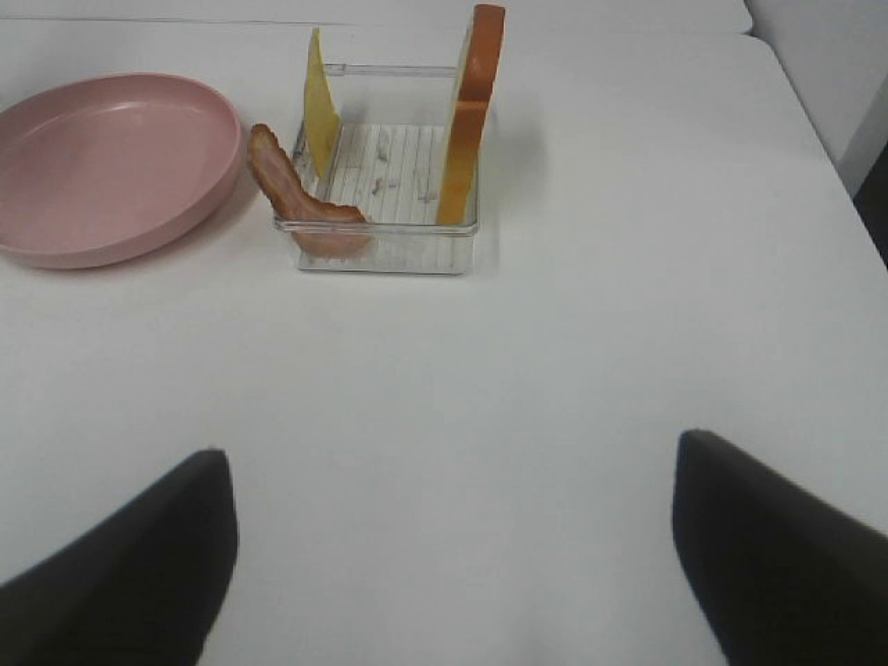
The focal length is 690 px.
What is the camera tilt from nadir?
38°.
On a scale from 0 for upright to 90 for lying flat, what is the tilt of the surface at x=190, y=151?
88°.
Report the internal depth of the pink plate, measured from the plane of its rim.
2.4cm.
